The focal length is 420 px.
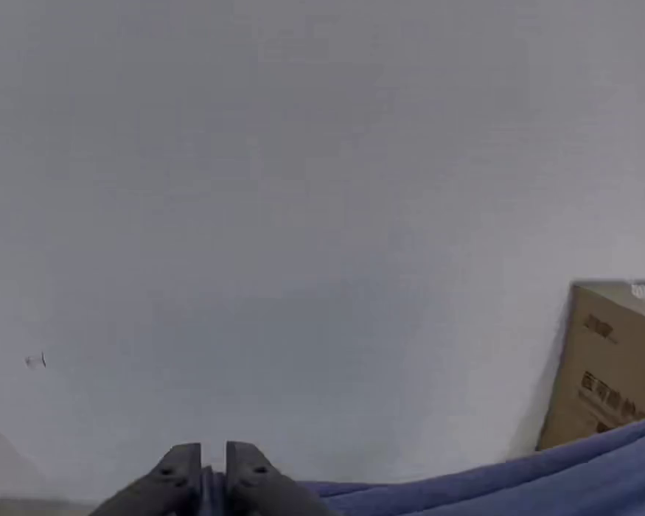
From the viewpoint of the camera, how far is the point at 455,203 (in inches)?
32.89

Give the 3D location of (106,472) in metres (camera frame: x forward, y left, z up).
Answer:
(0.783, 0.470, -0.500)

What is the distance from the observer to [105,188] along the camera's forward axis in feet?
2.23

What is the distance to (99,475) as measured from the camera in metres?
0.78

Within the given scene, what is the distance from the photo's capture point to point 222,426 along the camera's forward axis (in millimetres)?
819

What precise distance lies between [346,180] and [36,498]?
3.434 feet

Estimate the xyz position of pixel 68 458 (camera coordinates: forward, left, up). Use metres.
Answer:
(0.756, 0.554, -0.467)

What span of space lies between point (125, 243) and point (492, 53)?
0.83 meters

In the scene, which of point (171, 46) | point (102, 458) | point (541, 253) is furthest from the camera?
point (541, 253)

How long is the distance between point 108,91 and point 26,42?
20.7cm

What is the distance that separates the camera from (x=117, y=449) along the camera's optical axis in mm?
778

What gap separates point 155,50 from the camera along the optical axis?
648 millimetres

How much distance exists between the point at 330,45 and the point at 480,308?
0.62 m

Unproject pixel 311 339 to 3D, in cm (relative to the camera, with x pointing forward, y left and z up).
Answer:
(82.4, 1.9, -16.0)

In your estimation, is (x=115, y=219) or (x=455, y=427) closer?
(x=115, y=219)

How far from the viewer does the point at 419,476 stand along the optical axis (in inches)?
37.98

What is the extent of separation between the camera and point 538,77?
2.690 ft

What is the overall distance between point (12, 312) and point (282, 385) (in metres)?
0.58

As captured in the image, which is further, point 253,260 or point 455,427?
point 455,427

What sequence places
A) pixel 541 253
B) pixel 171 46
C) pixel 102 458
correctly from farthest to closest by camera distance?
pixel 541 253
pixel 102 458
pixel 171 46

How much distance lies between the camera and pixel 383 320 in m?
0.85

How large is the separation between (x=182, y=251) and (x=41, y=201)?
29.1 cm

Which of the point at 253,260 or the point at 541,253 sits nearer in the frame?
the point at 253,260
